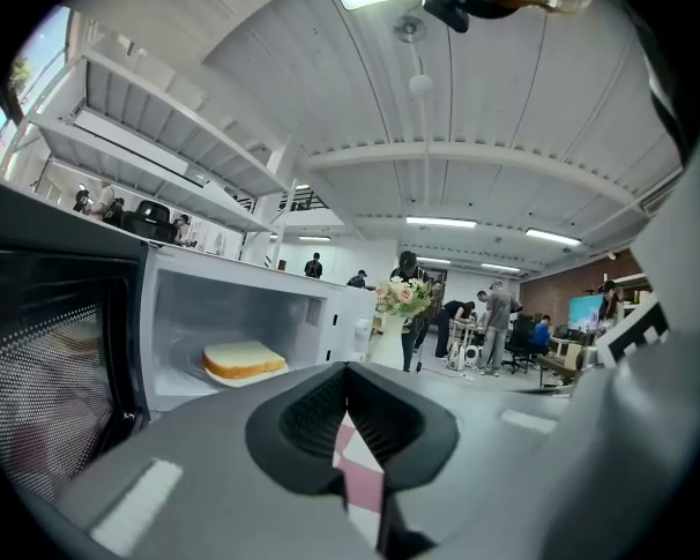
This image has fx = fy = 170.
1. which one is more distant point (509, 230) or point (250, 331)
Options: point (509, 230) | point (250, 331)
point (509, 230)
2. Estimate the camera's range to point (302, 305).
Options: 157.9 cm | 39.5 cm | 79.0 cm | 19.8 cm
39.5 cm
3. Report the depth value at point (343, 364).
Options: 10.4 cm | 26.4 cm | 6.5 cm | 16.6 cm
10.4 cm
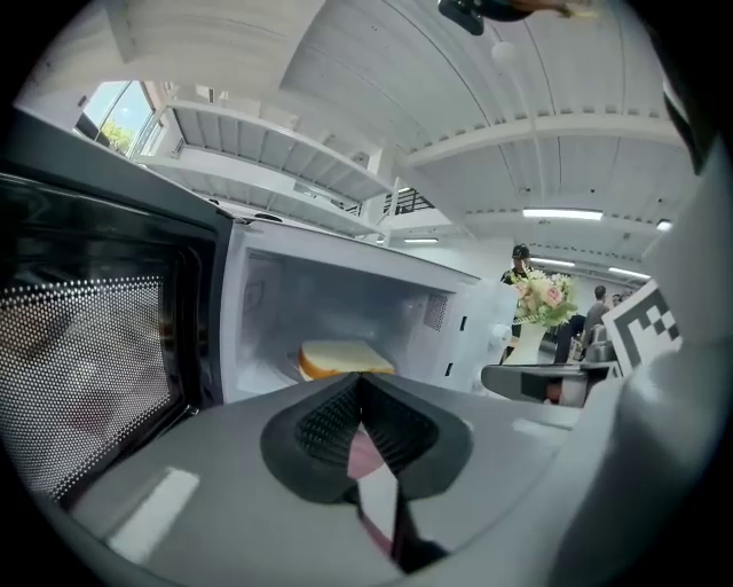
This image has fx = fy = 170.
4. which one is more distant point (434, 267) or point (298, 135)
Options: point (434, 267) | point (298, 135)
point (298, 135)
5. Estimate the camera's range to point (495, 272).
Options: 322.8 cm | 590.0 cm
322.8 cm
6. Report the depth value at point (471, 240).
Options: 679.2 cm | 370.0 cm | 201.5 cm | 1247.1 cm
370.0 cm
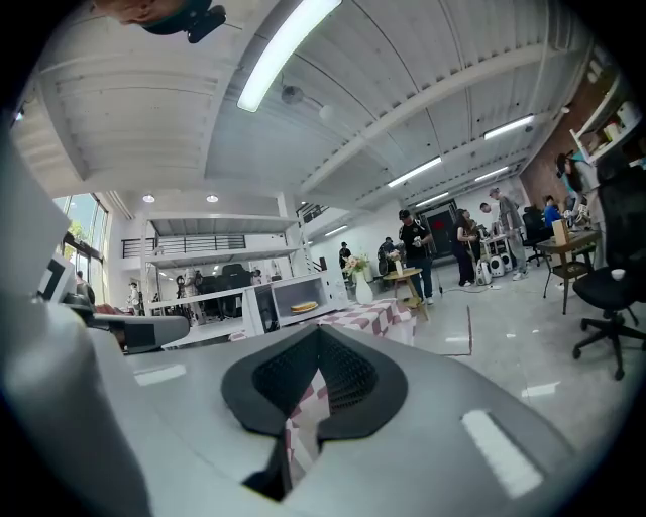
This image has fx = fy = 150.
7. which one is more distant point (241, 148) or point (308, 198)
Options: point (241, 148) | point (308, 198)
point (308, 198)
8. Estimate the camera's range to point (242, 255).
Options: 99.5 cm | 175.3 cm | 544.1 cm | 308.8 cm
175.3 cm
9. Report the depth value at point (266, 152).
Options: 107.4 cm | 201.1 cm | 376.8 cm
201.1 cm
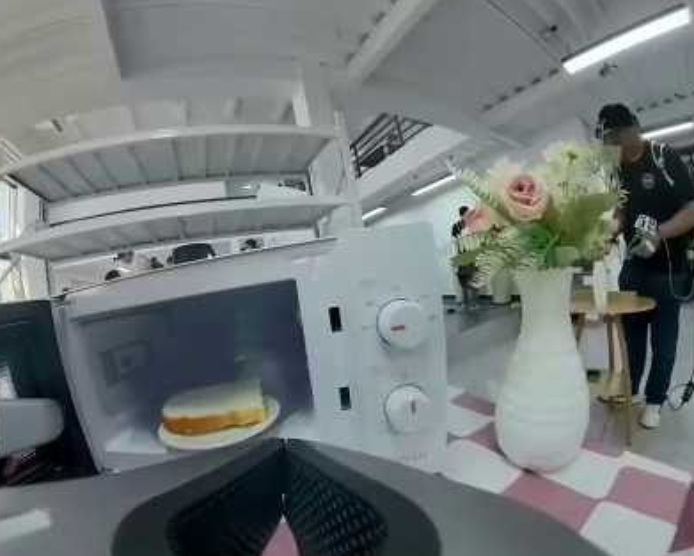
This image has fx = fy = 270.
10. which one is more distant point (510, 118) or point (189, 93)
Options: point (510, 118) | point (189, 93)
point (510, 118)
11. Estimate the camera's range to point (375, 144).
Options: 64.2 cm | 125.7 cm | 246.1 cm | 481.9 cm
481.9 cm
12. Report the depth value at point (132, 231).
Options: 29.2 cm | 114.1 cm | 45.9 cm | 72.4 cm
114.1 cm
